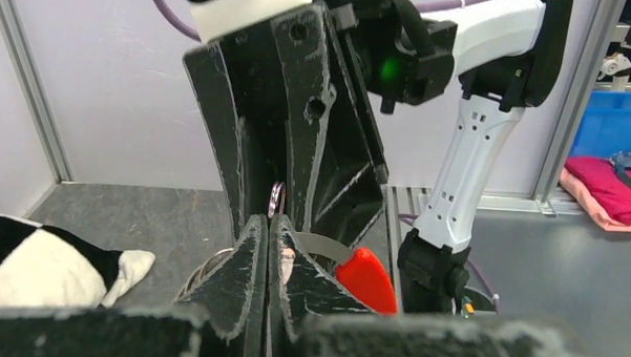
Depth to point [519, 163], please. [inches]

about 35.8 in

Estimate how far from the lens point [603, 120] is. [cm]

about 96.2 cm

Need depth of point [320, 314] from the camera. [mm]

about 73 mm

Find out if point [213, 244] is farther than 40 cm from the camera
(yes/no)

yes

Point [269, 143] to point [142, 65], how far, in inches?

about 28.7 in

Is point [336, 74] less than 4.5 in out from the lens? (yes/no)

no

